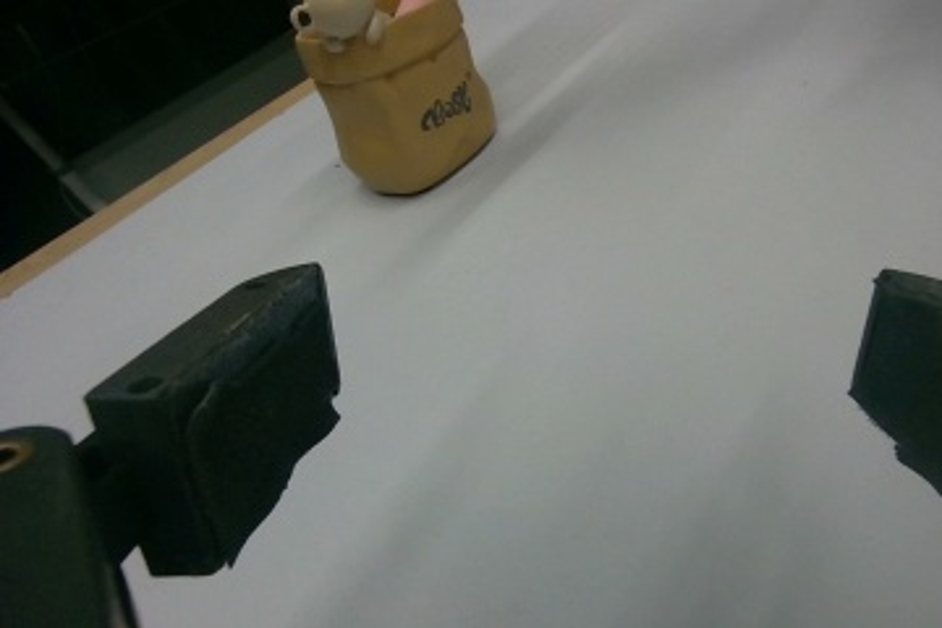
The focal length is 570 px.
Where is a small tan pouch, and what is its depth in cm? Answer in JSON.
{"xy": [401, 87], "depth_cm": 25.4}
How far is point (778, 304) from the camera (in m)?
0.18
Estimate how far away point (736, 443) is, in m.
0.15
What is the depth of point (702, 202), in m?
0.23
